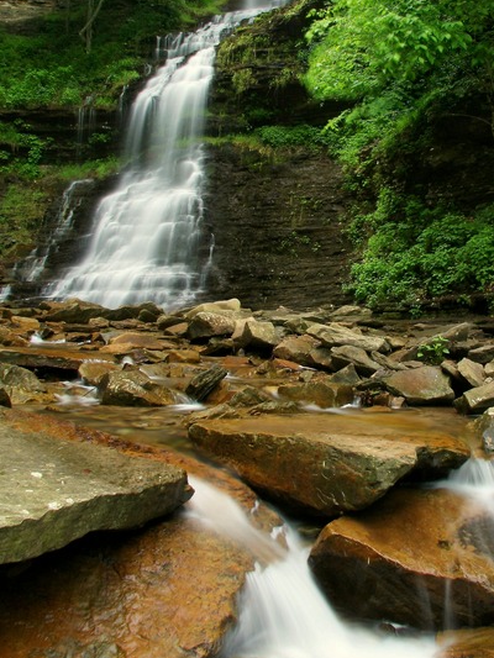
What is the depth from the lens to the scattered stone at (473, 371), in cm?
544.1
